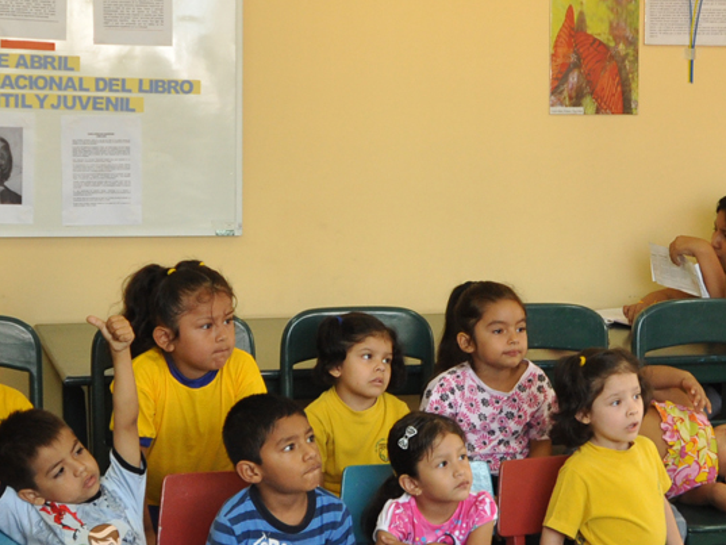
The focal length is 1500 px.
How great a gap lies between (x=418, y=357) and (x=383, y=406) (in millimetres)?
608

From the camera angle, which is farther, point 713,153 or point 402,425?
point 713,153

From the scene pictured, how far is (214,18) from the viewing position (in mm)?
4439

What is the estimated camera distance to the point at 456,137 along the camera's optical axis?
15.1 feet

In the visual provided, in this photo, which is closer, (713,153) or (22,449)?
(22,449)

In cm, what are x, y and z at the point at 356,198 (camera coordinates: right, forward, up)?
(-2, 457, 22)

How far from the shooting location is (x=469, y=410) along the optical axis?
11.8ft

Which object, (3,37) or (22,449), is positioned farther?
(3,37)

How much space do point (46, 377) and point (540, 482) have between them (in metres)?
1.59

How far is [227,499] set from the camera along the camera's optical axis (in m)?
3.12

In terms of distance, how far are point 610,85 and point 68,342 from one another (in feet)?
5.93

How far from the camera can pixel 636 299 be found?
4733 mm

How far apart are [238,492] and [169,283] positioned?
2.28 ft

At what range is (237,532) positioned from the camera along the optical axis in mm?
2974

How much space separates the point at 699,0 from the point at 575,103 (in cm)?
52

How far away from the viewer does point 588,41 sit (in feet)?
15.2

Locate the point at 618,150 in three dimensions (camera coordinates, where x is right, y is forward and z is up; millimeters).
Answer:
(806, 4681, 386)

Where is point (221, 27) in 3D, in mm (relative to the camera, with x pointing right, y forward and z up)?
(-401, 4443, 705)

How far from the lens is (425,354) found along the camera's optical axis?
4.17 meters

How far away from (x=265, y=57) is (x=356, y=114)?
1.02 ft

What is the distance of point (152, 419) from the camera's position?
3536 millimetres
